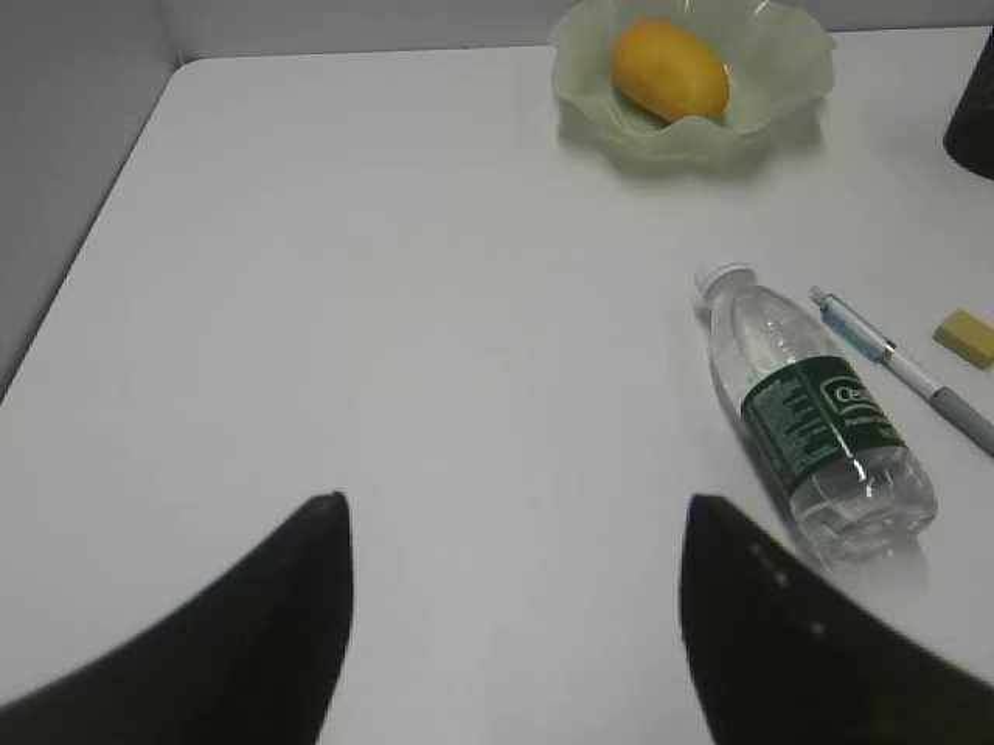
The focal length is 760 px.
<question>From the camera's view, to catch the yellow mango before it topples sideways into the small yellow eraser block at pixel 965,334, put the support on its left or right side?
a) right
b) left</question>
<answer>a</answer>
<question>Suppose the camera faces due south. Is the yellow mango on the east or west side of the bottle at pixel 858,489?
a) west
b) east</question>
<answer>b</answer>
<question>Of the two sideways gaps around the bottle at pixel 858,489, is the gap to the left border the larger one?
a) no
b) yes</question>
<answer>b</answer>
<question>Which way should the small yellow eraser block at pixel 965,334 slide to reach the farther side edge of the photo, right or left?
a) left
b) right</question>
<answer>a</answer>
